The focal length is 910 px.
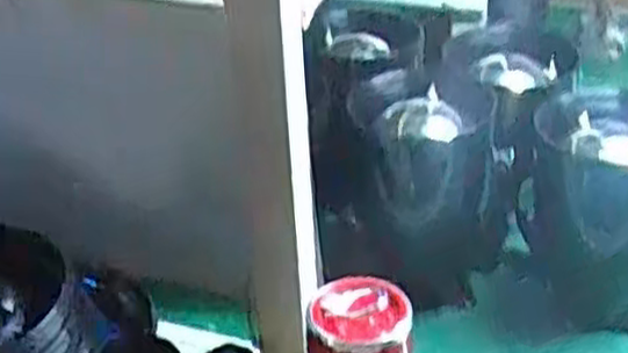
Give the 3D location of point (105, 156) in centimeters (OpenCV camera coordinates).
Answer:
(-20.7, -2.0, 91.1)

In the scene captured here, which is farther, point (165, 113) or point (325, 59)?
point (325, 59)

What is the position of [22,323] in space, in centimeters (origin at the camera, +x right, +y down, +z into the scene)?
(-17.9, 9.0, 57.2)

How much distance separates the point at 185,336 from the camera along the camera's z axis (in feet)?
2.600

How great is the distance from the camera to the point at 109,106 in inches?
33.30

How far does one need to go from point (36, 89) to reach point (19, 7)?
137mm

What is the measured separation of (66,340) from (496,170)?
44.9cm

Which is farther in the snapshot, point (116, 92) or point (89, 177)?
point (89, 177)

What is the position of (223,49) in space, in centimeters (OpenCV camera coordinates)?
(-7.6, -10.6, 76.1)

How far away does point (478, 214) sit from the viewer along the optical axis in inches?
35.90

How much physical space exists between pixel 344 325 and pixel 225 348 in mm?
238

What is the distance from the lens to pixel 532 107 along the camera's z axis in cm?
84.4

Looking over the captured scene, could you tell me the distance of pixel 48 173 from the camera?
0.909m

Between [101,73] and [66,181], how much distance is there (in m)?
0.183

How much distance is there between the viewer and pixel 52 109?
33.33 inches

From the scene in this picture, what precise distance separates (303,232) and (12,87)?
30.0cm

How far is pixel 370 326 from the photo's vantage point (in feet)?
1.851

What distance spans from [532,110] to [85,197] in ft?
1.526

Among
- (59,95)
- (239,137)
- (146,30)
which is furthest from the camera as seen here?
(239,137)

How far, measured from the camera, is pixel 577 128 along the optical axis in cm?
79.7

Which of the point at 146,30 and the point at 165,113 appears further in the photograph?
the point at 165,113

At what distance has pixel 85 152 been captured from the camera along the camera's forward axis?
0.904 meters

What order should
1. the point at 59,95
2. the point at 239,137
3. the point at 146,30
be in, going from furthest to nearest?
1. the point at 239,137
2. the point at 59,95
3. the point at 146,30
